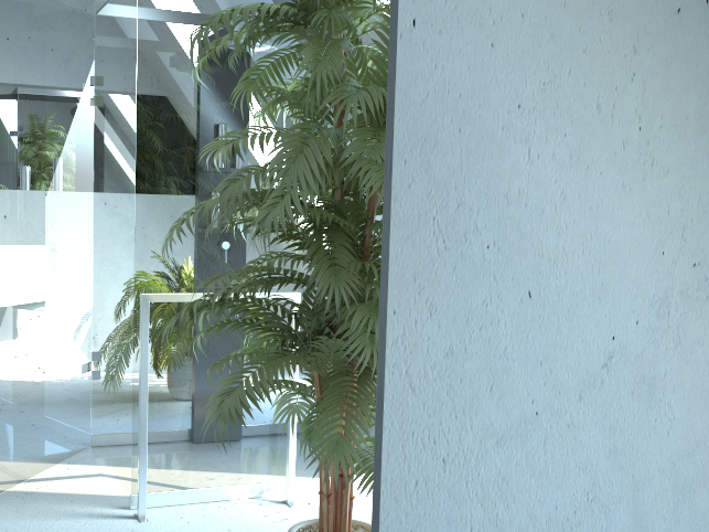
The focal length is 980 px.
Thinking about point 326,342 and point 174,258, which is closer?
point 174,258

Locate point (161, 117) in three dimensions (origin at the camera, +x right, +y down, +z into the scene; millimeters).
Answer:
(-298, -229, 1518)

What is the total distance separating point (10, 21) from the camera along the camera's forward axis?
142cm

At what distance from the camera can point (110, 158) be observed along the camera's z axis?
58.7 inches

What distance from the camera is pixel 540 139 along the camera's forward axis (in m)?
1.78

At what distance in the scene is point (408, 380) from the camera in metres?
1.71

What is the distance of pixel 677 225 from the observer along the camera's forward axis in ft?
6.29

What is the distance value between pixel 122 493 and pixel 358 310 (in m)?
0.49

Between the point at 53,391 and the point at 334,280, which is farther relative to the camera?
the point at 334,280

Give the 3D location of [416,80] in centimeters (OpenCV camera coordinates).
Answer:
(10, -32, 167)

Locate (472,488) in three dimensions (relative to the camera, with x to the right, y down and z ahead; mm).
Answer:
(216, 406, 1778)

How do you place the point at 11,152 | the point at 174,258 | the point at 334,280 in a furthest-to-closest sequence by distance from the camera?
the point at 334,280
the point at 174,258
the point at 11,152

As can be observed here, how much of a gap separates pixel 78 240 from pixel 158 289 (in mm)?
144

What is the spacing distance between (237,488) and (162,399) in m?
0.20

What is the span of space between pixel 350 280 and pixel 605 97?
60cm

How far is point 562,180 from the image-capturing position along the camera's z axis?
5.92ft

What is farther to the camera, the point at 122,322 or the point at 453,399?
the point at 453,399

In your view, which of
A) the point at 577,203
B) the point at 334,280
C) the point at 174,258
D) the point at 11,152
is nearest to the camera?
the point at 11,152

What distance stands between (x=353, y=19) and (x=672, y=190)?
2.38ft

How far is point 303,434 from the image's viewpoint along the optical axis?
1.65 m

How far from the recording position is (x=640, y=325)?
1.90 m

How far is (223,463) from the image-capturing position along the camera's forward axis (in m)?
1.60

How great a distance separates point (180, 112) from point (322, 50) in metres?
0.26
